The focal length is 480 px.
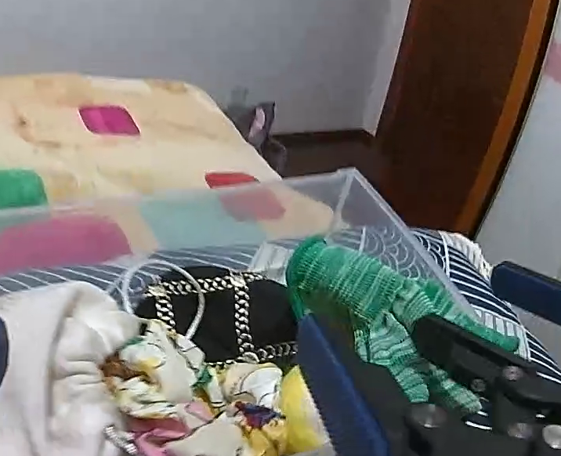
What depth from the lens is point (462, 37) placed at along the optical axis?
75.81 inches

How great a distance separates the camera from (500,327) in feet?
1.09

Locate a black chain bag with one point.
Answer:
(225, 307)

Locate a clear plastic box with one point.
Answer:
[29, 229]

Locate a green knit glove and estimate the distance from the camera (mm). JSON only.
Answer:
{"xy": [374, 307], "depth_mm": 217}

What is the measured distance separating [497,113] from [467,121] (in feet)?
0.54

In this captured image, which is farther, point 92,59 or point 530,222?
point 92,59

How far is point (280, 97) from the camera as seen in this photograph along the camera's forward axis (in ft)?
6.73

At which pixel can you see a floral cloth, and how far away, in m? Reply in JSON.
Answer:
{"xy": [201, 409], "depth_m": 0.160}

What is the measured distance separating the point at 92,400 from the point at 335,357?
9.8 cm

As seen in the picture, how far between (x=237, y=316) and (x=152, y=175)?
0.40 meters

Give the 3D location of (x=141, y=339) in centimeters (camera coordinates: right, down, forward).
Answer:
(-5.2, 4.4, 17.8)

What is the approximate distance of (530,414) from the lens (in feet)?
0.42

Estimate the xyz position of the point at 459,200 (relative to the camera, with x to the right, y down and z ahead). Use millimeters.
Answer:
(832, -112, 2109)

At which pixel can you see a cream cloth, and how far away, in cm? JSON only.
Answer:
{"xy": [60, 393], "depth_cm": 15.3}

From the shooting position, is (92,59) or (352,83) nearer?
(92,59)

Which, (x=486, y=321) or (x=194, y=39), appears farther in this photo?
(x=194, y=39)

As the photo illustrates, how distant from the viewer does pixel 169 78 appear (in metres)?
1.66

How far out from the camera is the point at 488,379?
14.5 centimetres

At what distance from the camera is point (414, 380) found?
18.3 cm

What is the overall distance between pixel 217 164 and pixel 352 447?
642 millimetres

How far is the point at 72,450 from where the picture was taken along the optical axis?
0.14m
